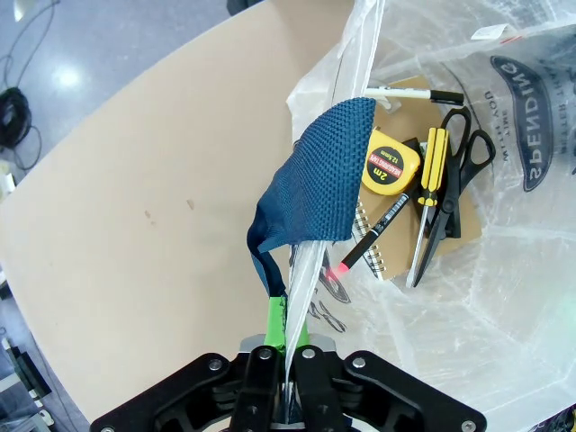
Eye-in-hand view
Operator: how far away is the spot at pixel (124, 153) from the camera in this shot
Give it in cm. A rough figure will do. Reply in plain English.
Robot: The spot at pixel (124, 153) has a depth from the camera of 37 cm.
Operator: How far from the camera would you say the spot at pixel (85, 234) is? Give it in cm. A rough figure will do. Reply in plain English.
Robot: The camera sees the spot at pixel (85, 234) at a depth of 38 cm.
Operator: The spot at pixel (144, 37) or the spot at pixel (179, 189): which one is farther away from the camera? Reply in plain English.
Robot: Looking at the spot at pixel (144, 37) and the spot at pixel (179, 189), the one further back is the spot at pixel (144, 37).
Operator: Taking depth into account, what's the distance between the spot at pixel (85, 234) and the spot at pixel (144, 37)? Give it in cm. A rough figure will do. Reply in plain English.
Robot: Going straight from the spot at pixel (85, 234) to the spot at pixel (144, 37) covers 130 cm.
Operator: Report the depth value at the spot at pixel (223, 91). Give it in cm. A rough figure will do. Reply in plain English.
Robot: The depth at the spot at pixel (223, 91) is 36 cm.
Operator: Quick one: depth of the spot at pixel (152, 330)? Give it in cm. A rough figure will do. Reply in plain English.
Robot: In camera coordinates, the spot at pixel (152, 330) has a depth of 39 cm.
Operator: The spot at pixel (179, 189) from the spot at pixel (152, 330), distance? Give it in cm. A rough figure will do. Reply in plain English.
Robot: Going straight from the spot at pixel (179, 189) to the spot at pixel (152, 330) covers 19 cm.
